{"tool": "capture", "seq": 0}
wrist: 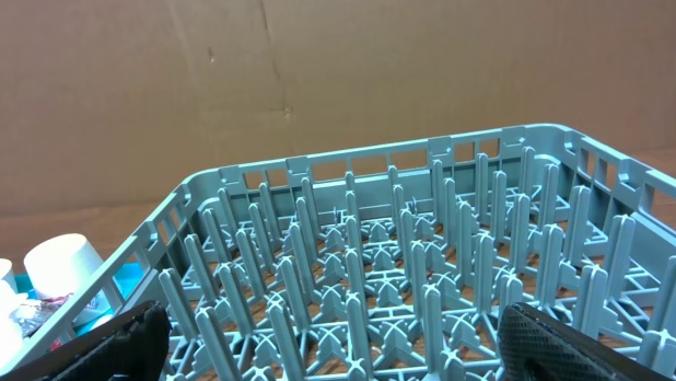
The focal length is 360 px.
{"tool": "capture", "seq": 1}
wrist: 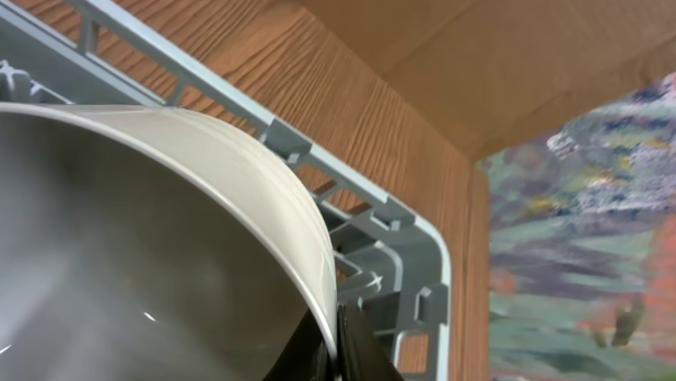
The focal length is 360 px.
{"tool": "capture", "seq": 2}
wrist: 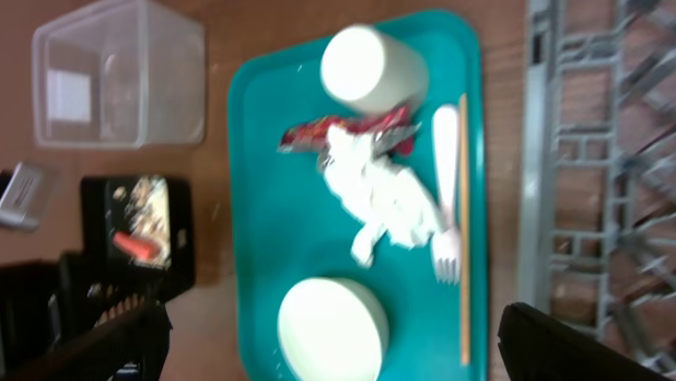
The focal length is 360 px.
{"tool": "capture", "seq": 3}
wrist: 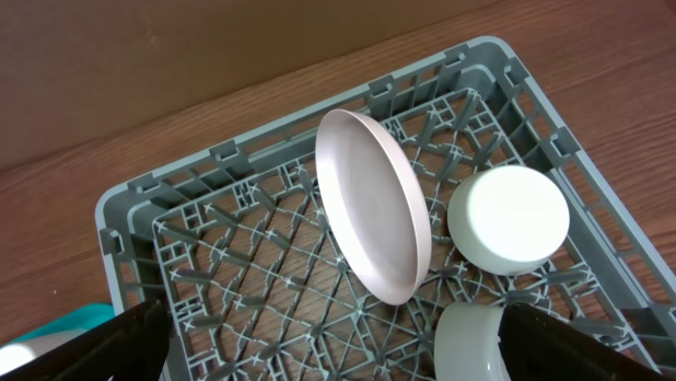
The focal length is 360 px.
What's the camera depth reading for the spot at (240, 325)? 41.4 cm
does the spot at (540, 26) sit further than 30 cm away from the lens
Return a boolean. true
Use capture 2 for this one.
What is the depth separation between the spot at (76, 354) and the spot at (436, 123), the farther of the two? 25.8 cm
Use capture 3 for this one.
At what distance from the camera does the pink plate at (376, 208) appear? 37.3 cm
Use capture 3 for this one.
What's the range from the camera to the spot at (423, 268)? 26.9 cm
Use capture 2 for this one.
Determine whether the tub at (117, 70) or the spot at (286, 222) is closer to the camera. the spot at (286, 222)
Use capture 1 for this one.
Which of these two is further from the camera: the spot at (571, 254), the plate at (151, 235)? the spot at (571, 254)
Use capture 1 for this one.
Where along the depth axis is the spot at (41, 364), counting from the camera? 11.0 cm
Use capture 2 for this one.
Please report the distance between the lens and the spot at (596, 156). 26.4 cm
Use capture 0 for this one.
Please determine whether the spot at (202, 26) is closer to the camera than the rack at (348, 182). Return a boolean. false
